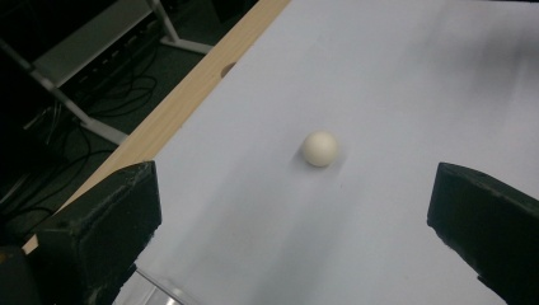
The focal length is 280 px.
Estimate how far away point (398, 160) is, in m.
0.312
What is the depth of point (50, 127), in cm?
162.5
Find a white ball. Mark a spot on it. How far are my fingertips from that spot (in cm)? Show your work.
Where the fingertips would meet: pixel (293, 170), depth: about 11.4 cm
White ball: pixel (320, 146), depth: about 30.0 cm
Forward = object depth - fingertip depth = 30.0 - 11.4 = 18.6 cm
Right of the fingertips: about 4.6 cm
Down from the fingertips: about -1.4 cm
Distance = sqrt(forward^2 + right^2 + down^2) = sqrt(18.6^2 + 4.6^2 + (-1.4)^2) = 19.2 cm
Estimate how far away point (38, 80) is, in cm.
125.9
